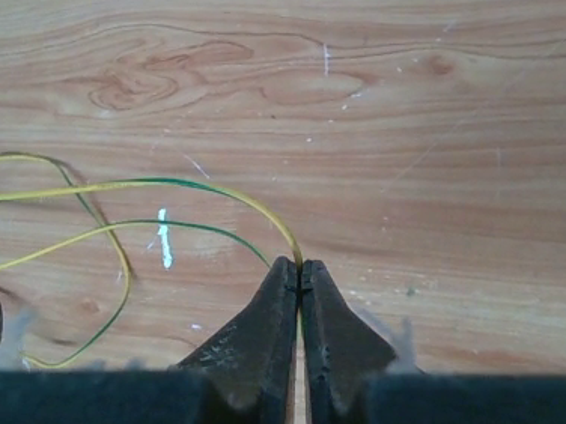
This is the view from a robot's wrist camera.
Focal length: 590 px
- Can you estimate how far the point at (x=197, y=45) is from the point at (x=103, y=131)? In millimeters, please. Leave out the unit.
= 60
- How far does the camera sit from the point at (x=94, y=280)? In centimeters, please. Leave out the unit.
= 26.8
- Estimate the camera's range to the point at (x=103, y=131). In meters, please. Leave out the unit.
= 0.274
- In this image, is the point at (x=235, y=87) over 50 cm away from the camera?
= nope
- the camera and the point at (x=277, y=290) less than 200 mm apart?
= yep
